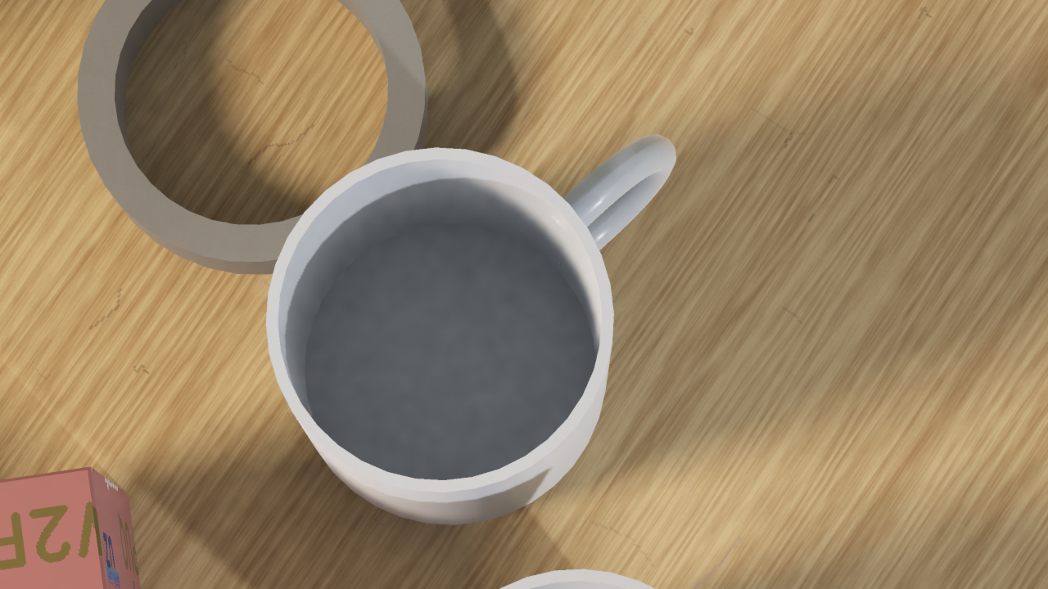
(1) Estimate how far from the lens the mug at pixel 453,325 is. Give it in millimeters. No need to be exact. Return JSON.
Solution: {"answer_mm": 1011}
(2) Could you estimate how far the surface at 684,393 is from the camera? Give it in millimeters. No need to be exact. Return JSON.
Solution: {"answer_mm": 1012}
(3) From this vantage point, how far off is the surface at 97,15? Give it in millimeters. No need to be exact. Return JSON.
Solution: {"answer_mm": 1004}
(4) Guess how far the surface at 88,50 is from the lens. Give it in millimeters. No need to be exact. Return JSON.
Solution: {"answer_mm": 1002}
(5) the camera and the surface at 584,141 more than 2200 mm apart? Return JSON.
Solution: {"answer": false}
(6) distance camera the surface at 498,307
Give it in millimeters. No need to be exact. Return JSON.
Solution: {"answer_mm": 1012}
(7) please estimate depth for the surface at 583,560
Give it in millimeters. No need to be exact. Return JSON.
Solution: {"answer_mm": 1006}
